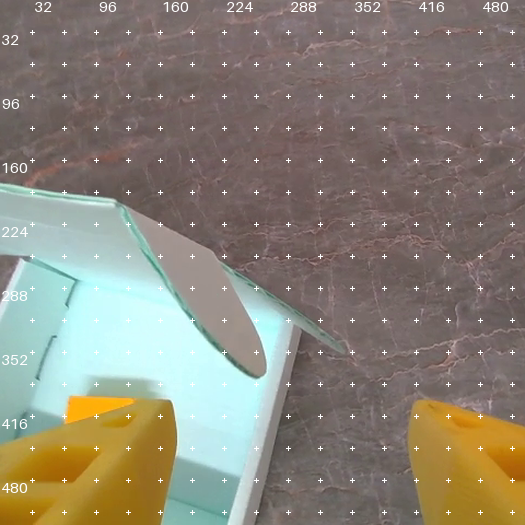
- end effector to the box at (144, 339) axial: 135 mm
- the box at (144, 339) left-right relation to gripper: left
